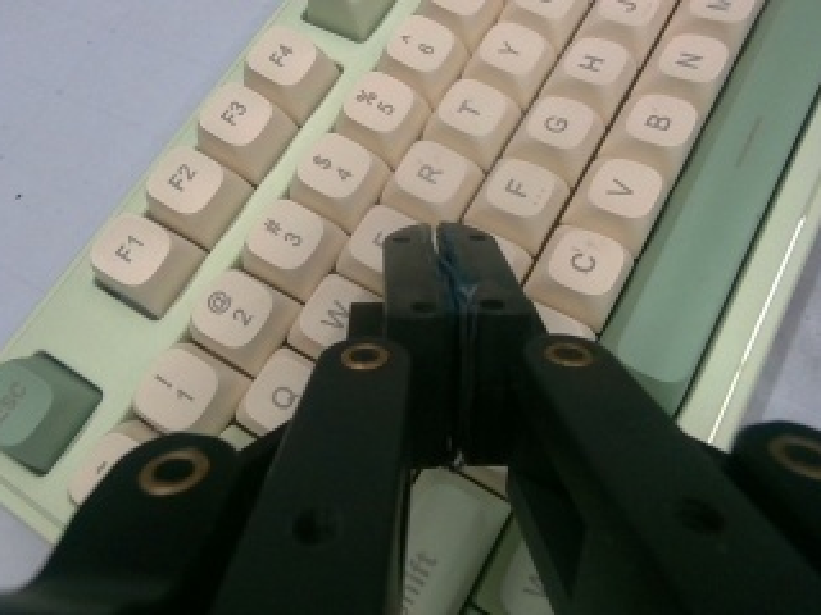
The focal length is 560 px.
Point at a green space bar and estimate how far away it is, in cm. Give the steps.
Position in the image: (655, 336)
Opposite edges: (686, 169), (765, 207)
Apparent size = √((765 − 686)² + (207 − 169)²) = 88 px
Physical size ≈ 1.7 cm
Distance = focal length × physical size ÷ apparent size = 560 × 1.7 ÷ 88 = 10.8 cm
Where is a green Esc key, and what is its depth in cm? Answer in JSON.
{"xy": [32, 403], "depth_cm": 10.8}
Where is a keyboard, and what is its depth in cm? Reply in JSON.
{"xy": [627, 131], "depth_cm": 12.0}
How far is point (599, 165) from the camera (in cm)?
11.9
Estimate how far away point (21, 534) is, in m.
0.14
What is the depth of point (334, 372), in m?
0.07
